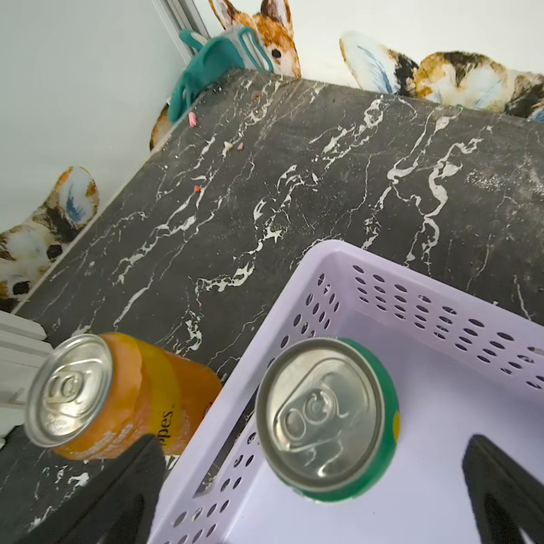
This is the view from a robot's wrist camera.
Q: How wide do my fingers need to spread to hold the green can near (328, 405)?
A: about 2.3 in
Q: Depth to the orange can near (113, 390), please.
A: about 6.2 in
